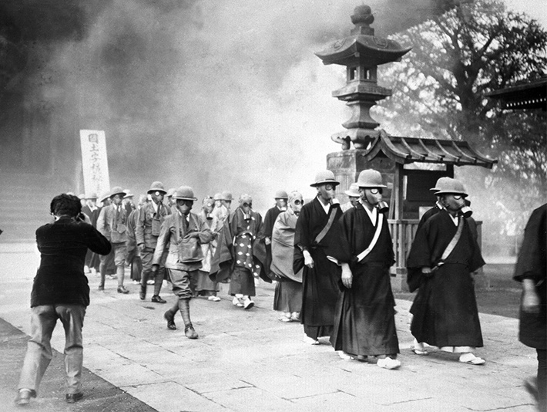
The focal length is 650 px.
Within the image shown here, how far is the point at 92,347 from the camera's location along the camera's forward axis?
22.1 feet

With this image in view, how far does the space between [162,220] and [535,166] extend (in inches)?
373

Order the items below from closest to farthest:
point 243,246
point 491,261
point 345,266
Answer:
point 345,266, point 243,246, point 491,261

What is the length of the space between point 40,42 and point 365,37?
8400mm

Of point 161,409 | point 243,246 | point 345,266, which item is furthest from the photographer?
point 243,246

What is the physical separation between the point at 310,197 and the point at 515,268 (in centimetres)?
1818

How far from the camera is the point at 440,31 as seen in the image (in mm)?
19203

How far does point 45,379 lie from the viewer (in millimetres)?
5430

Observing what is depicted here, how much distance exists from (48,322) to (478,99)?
16.5m

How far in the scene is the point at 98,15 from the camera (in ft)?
66.4

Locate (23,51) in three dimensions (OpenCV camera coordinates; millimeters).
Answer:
(-6239, -3855, 16188)

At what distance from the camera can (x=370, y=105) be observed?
14383 mm

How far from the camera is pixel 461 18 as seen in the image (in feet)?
60.4

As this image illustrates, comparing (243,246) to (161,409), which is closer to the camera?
(161,409)

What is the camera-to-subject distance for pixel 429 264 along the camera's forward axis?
630cm

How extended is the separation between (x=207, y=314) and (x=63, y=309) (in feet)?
14.9

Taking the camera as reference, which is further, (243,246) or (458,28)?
(458,28)

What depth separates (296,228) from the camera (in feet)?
23.4

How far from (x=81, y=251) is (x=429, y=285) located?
3.38 metres

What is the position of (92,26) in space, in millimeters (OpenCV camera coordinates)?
(-5616, -5544, 20078)

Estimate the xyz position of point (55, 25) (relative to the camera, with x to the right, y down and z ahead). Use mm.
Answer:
(-5159, -4267, 15320)

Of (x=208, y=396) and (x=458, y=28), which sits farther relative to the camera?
(x=458, y=28)

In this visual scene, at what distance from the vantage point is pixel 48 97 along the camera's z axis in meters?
20.7
